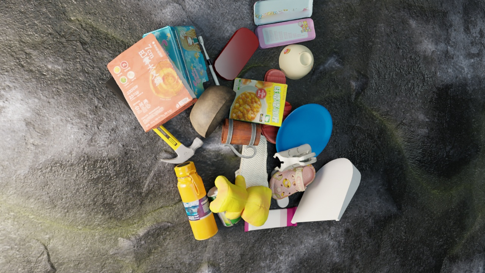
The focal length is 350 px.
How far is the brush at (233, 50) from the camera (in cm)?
108.4
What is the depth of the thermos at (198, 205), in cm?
105.5
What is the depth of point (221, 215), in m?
1.063
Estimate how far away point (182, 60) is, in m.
0.971
